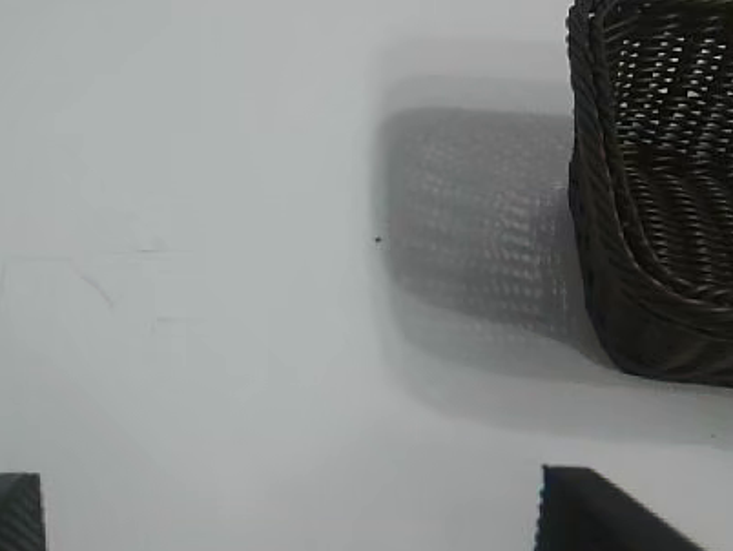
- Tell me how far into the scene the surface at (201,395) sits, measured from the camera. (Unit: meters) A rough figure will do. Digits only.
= 0.40
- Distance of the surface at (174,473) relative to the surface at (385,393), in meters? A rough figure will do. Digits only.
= 0.10
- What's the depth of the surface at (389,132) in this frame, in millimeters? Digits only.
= 528
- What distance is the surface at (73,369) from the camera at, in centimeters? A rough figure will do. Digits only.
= 40
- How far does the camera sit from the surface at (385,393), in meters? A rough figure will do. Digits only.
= 0.42
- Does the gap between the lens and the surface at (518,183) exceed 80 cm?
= no
